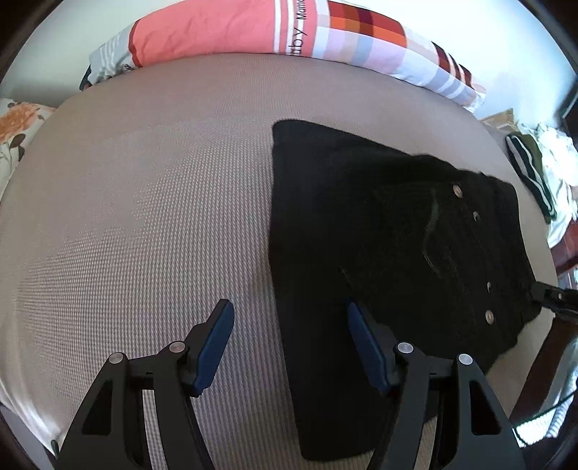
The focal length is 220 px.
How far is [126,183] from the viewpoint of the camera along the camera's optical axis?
15.8 centimetres

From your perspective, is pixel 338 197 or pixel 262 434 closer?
pixel 262 434

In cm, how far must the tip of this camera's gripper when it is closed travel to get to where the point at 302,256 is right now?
3.1

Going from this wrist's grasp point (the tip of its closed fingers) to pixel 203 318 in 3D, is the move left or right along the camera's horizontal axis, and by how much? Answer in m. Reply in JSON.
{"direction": "left", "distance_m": 0.054}

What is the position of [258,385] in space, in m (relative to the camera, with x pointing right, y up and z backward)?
(-0.019, -0.086, -0.115)

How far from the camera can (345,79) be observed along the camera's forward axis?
0.978 feet

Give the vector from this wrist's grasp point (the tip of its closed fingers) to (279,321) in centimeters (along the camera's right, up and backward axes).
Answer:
(-0.6, -1.3, -0.2)

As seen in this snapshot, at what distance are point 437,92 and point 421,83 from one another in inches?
2.93

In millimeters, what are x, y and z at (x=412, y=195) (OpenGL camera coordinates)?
(105, 41, -166)

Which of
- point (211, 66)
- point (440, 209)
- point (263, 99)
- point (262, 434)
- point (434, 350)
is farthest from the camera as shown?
point (211, 66)

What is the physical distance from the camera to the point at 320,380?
0.373ft

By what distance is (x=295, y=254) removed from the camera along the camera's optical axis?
0.144 metres

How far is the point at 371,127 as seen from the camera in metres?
0.237

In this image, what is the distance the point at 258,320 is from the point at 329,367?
0.173 feet

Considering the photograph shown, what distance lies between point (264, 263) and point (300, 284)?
0.096ft

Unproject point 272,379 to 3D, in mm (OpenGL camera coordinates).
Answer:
(-10, -83, -118)

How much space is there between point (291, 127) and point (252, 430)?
24.1 centimetres

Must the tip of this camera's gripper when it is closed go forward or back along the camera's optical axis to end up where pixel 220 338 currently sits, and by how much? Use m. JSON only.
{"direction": "back", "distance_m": 0.037}

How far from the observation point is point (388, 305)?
5.31 inches

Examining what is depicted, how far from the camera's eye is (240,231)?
0.155 metres

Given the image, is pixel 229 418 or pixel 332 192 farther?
pixel 332 192

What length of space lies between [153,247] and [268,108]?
19.5 centimetres

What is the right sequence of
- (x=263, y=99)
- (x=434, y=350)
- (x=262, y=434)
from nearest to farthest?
(x=262, y=434), (x=434, y=350), (x=263, y=99)

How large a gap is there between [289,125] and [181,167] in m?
0.106

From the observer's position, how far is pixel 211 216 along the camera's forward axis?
156 millimetres

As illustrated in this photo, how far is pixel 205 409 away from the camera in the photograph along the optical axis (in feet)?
0.337
